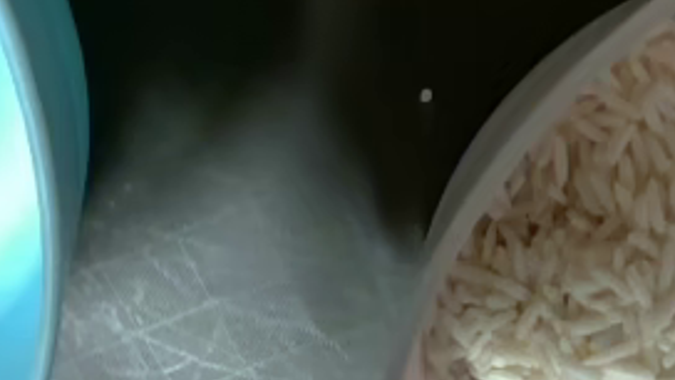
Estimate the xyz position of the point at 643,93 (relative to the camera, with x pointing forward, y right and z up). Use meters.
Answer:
(0.115, 0.044, 0.014)

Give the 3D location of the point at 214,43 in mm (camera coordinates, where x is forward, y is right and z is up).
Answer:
(114, -17, 21)

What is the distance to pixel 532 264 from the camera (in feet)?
0.40

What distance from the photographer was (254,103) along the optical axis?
117 mm

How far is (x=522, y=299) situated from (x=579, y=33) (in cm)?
4.0

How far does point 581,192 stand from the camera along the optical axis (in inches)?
4.66

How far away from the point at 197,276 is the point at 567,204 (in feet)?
0.19

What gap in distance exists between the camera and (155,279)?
126 mm

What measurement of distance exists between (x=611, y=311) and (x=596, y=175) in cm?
2.2

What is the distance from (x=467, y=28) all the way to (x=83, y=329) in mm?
76

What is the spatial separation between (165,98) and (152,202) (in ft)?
0.05

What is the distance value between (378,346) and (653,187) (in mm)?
49

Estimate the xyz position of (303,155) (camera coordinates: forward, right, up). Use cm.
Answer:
(11.9, -0.5, 0.5)

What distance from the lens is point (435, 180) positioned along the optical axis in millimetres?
121

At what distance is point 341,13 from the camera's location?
11.2cm

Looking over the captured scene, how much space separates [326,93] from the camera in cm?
11.6

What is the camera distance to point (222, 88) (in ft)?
0.38

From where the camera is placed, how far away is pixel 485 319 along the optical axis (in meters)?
0.12
